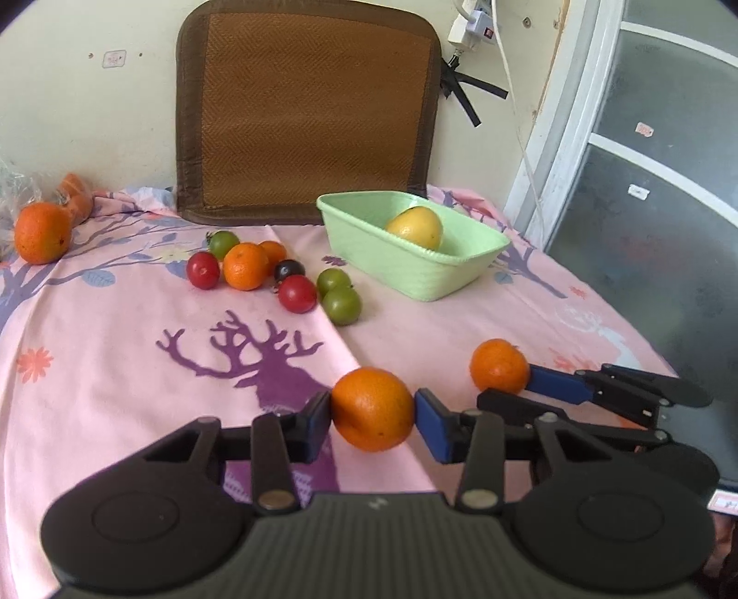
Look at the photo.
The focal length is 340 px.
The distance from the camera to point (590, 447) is 7 centimetres.
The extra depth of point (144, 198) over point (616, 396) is 18 centimetres.
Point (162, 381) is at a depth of 17 centimetres.
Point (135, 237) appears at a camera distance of 30 centimetres.
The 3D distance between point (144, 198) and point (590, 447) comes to 49 centimetres.
